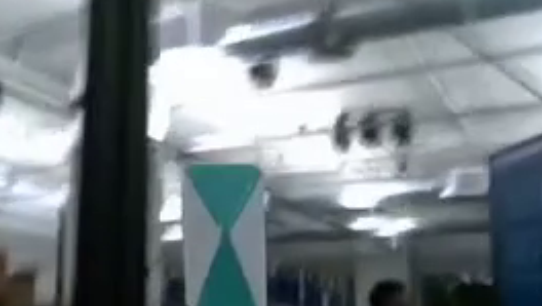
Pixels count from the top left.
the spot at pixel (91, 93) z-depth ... 0.37 m
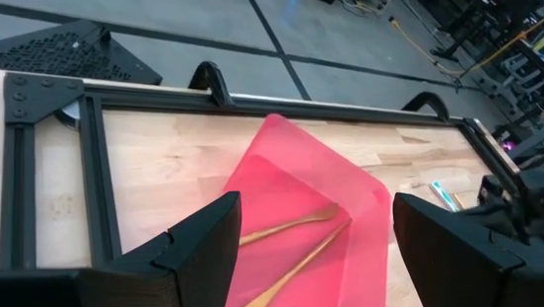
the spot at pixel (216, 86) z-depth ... 0.41 m
